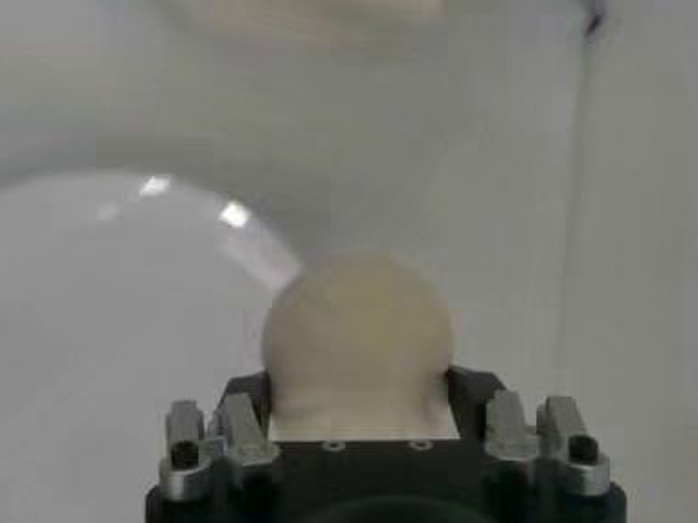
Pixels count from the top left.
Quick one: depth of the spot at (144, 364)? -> The spot at (144, 364) sits about 15.9 in away.
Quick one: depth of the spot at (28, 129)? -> The spot at (28, 129) sits about 14.9 in away.
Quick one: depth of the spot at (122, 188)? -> The spot at (122, 188) sits about 14.9 in away.
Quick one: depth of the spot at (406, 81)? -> The spot at (406, 81) sits about 19.3 in away.
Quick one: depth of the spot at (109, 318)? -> The spot at (109, 318) sits about 15.5 in away.
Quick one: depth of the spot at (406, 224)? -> The spot at (406, 224) sits about 19.3 in away.
